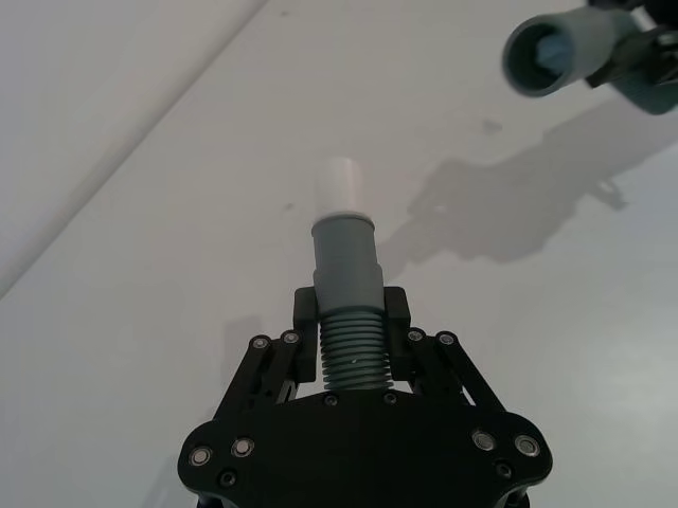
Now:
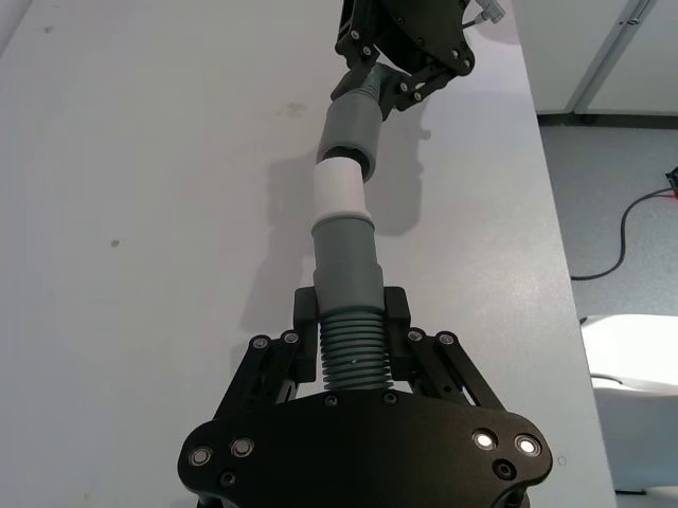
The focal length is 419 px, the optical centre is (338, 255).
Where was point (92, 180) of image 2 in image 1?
[286, 153]
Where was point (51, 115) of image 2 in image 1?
[268, 92]
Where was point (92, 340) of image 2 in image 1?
[249, 292]
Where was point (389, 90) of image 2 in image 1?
moved
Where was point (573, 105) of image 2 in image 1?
out of view
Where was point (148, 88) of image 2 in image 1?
[355, 82]
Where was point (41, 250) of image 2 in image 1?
[231, 203]
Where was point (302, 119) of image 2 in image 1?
[497, 139]
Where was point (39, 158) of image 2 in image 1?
[250, 125]
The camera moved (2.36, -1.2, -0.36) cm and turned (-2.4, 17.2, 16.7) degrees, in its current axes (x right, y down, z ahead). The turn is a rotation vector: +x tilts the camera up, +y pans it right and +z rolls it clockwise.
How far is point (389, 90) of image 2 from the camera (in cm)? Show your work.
Same point in image 1: it moved, so can't triangulate
Estimated depth ≈ 22.9 cm
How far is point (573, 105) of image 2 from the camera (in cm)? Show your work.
Same point in image 1: out of view, so can't triangulate
Estimated depth ≈ 149.9 cm
